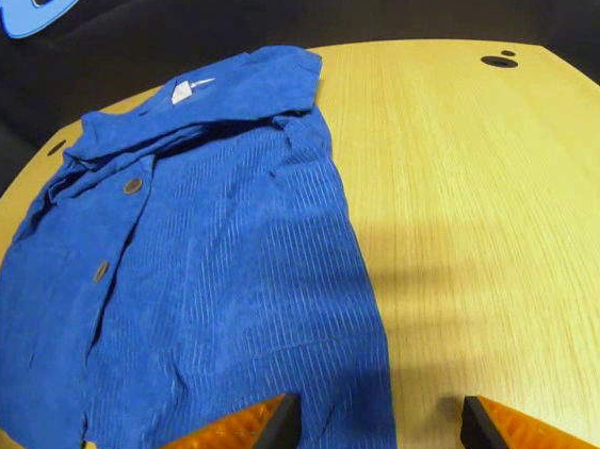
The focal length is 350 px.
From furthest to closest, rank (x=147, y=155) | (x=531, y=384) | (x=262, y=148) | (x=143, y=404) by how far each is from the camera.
1. (x=147, y=155)
2. (x=262, y=148)
3. (x=143, y=404)
4. (x=531, y=384)

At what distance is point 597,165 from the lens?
201 mm

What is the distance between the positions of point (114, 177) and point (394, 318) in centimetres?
33.6

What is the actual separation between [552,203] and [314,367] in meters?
0.197

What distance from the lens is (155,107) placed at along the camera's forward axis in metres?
0.493

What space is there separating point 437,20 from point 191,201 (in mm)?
527

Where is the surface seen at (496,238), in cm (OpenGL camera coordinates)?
(11.8, -0.7, -18.1)

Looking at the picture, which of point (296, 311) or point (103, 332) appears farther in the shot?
point (103, 332)

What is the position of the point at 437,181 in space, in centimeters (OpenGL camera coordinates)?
(9.7, 3.7, -22.9)

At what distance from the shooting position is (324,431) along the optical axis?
126 millimetres

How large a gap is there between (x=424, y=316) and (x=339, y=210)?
0.300 ft

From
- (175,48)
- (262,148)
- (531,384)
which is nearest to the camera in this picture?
(531,384)

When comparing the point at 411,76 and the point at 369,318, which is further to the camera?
the point at 411,76

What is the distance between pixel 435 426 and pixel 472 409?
0.026 m

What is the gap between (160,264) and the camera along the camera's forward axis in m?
0.225

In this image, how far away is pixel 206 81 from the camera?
0.520m

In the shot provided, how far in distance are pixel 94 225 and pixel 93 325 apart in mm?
129

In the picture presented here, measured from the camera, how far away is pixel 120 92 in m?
0.638

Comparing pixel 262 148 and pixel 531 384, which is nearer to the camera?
pixel 531 384

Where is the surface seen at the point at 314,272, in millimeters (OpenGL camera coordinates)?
(8, -30, -185)

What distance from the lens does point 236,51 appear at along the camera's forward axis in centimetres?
56.6

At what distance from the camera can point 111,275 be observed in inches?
8.97

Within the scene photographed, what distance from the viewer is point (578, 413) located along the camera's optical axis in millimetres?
95
